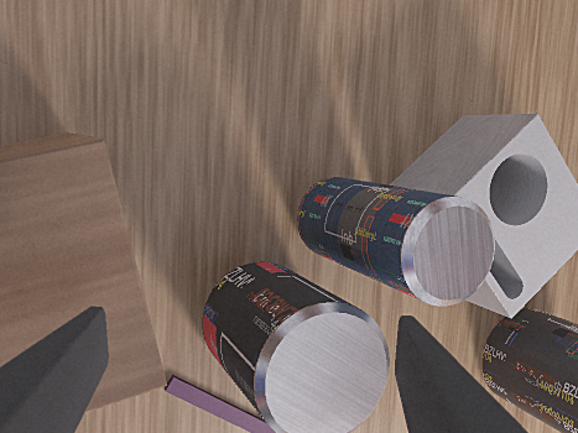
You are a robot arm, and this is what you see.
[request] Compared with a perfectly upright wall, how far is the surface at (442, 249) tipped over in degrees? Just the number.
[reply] 90
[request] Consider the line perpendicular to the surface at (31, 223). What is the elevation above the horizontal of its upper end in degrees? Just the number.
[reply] 90
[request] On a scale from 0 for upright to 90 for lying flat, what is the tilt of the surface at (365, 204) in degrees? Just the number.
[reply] 0
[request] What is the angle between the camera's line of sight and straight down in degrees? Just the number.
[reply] 23
